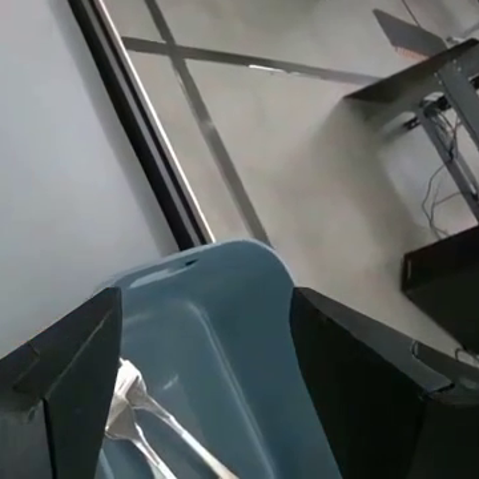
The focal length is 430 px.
Operator: If you guide a person sharing the camera's view toward the silver fork seen at (x=139, y=401) by clock directions, with 12 straight ahead, is it closer to 9 o'clock or 3 o'clock?
Robot: 9 o'clock
Operator: If the wrist turned the camera toward the silver fork seen at (x=139, y=401), would it be turning left or right?
Robot: left
